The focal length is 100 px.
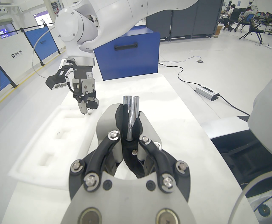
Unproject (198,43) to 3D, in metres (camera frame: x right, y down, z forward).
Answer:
(2.211, -2.283, 3.135)

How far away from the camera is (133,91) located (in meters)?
0.537

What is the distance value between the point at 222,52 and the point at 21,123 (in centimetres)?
445.6

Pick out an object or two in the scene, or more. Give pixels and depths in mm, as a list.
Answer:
- blue cabinet [127, 55]: 635 mm
- foam tray [34, 148]: 308 mm
- chrome cylinder [130, 112]: 117 mm

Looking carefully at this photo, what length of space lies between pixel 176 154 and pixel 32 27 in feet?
17.745

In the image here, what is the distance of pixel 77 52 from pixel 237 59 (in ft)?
11.012

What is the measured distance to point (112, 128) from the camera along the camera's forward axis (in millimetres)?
99

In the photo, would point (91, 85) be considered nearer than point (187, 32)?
Yes

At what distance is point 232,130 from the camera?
579mm

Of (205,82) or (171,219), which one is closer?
(171,219)

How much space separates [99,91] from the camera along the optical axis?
1.902 feet

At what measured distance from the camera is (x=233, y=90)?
137.0 cm

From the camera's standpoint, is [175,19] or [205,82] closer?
[205,82]

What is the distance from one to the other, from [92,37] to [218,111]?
4.708 ft

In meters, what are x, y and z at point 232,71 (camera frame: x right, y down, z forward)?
(1.906, -0.797, 1.750)

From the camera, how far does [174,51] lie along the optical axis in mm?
2803

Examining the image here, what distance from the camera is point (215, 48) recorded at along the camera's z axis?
265.3cm

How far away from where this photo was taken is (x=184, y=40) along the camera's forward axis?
11.542 feet
